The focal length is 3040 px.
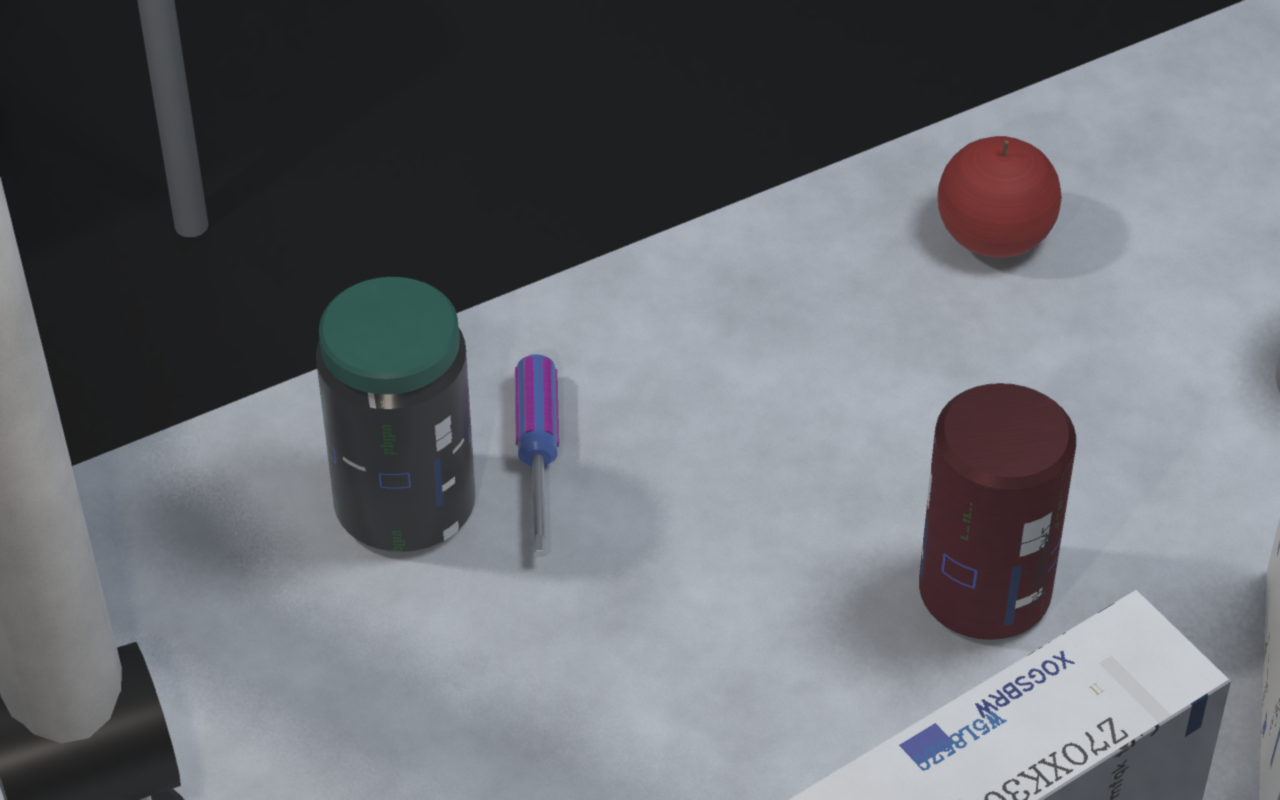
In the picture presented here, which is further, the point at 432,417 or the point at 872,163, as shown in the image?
the point at 872,163

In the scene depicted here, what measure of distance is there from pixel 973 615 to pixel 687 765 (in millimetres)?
158

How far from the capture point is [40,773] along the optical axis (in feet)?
4.175

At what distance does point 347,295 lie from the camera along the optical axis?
1460 mm

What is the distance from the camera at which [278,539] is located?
1532mm

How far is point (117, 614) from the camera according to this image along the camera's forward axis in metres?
1.500

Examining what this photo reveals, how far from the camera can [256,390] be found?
7.948 feet

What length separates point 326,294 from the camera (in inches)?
98.14

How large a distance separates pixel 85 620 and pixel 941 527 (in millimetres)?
420

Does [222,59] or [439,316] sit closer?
[439,316]

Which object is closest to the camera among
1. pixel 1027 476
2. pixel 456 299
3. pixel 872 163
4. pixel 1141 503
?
pixel 1027 476

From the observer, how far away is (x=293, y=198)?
101.07 inches

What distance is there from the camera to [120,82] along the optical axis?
266.4cm

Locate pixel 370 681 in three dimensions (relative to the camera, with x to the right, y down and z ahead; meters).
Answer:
(-0.131, 0.136, 1.473)

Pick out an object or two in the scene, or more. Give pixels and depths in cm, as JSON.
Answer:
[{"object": "screwdriver", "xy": [537, 430], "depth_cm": 155.2}]

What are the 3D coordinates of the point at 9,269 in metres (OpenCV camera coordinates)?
(-0.238, -0.049, 1.149)

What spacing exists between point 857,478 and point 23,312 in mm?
530

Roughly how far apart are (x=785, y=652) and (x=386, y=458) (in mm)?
216
